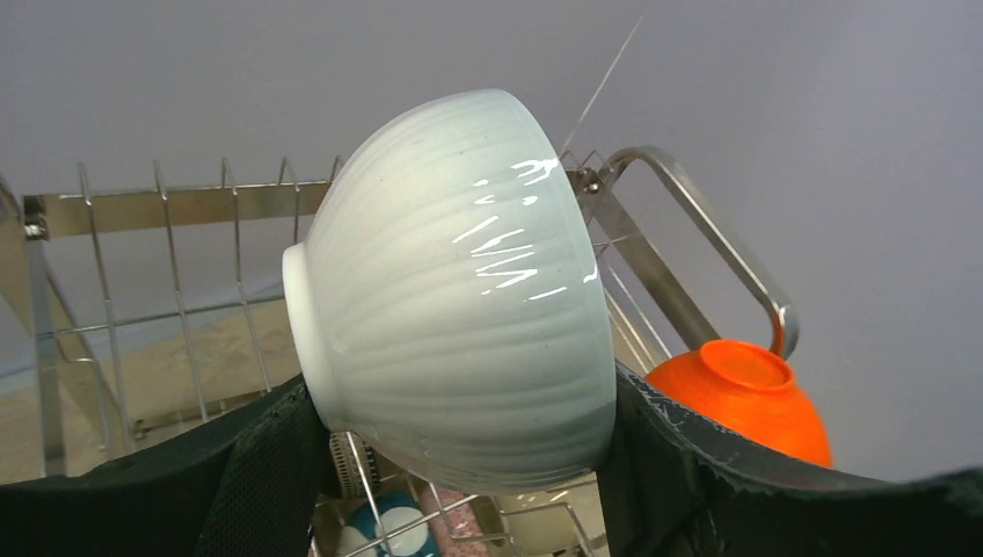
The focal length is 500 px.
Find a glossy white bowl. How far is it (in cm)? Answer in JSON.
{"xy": [449, 312], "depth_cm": 9.8}
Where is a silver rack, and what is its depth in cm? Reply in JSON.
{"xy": [90, 214], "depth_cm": 23.1}
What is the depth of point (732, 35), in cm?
65.9
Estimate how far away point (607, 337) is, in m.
0.103
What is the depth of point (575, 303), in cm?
9.9
